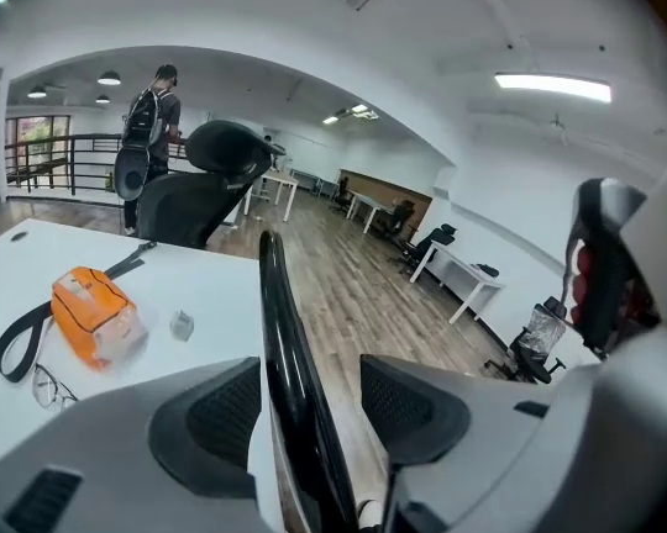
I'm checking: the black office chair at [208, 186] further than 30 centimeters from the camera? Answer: yes
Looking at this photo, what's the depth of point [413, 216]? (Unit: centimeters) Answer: approximately 408.8 centimeters
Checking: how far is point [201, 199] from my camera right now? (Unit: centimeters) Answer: approximately 44.0 centimeters
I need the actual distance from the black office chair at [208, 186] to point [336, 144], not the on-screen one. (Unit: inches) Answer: approximately 247.6 inches
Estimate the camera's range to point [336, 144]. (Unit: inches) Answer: approximately 214.3 inches
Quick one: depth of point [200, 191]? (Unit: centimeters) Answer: approximately 40.1 centimeters
